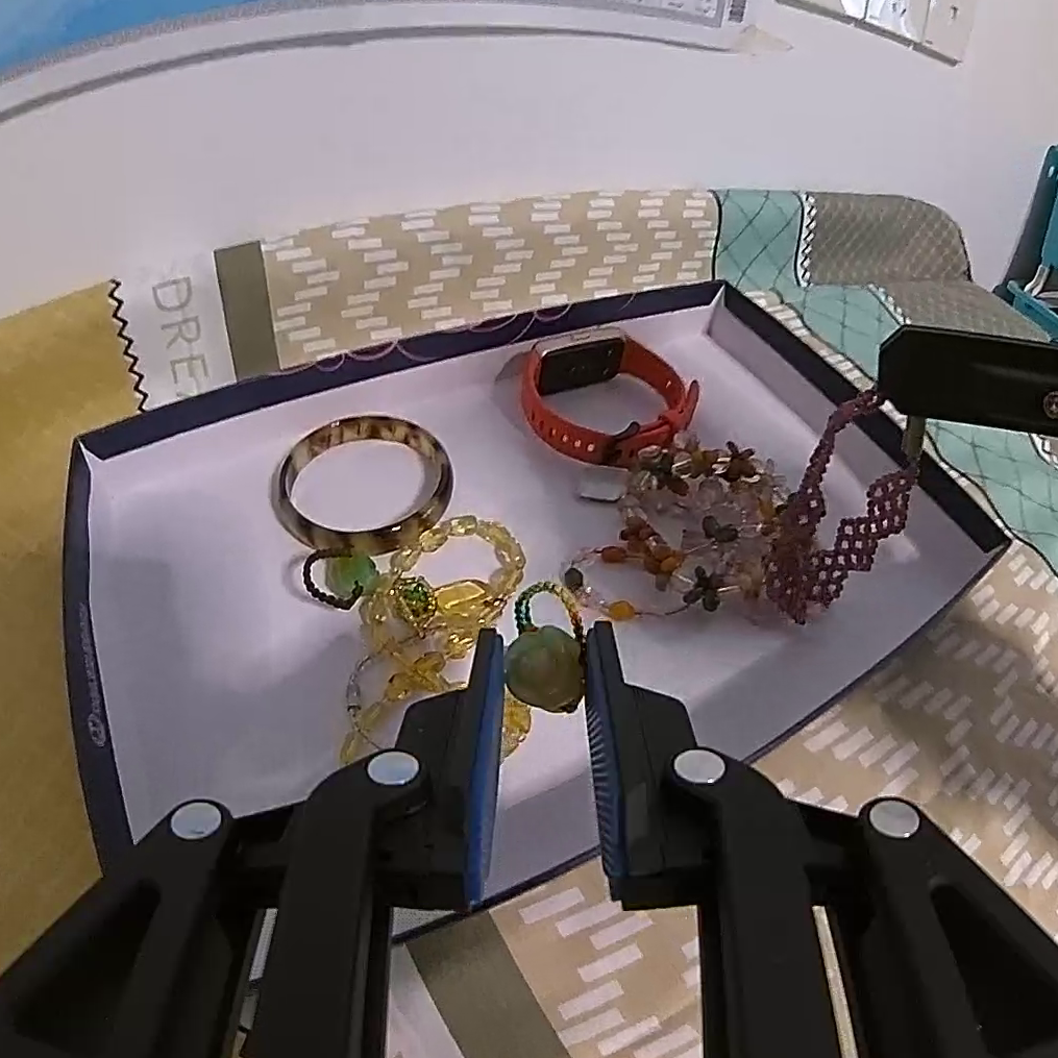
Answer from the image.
the green bead pendant @ (545, 660) z distance from camera: 12.0 cm
the orange watch @ (597, 353) physical width: 6.6 cm
the orange watch @ (597, 353) range from camera: 26.4 cm
Euclidean the orange watch @ (597, 353)–the green bead pendant @ (545, 660): 17.2 cm
